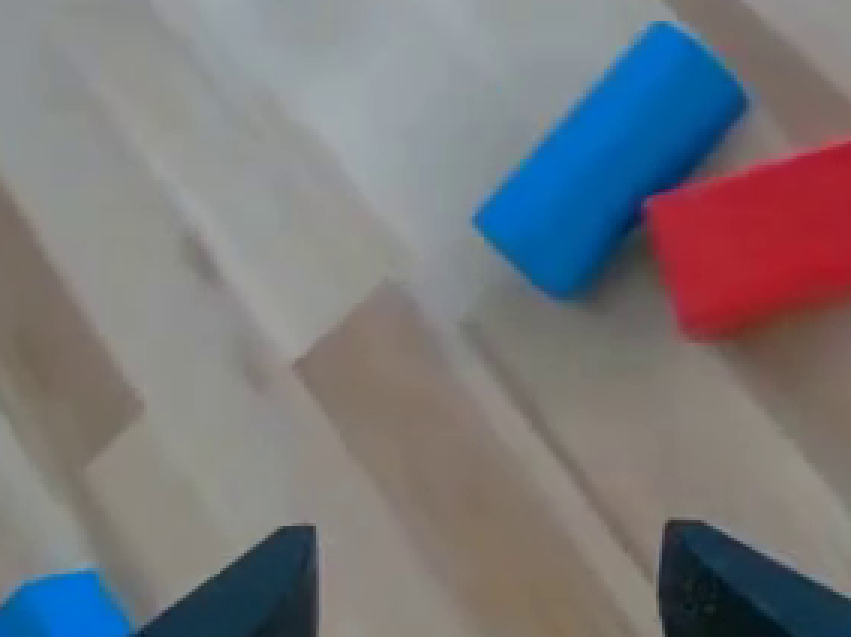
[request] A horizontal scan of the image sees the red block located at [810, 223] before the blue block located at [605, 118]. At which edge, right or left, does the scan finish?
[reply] left
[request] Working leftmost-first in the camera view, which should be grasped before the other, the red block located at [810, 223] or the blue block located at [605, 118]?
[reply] the blue block
